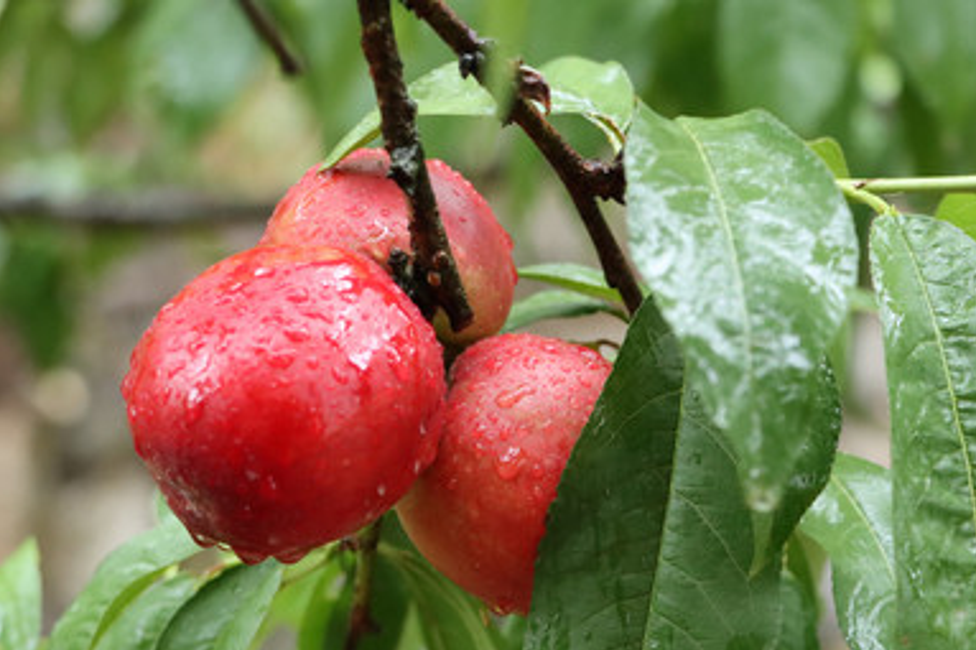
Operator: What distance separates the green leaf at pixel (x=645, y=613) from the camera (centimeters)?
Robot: The depth is 41.2 centimeters.
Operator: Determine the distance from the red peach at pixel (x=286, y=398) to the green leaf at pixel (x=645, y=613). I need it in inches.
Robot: ~3.2 inches
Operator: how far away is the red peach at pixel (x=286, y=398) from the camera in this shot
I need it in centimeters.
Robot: It's 39.0 centimeters away.
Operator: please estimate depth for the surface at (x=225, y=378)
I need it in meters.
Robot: Maybe 0.391 meters.
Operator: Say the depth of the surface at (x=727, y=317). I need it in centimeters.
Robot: Estimated at 35.4 centimeters.
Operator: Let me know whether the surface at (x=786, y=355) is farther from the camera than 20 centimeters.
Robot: Yes
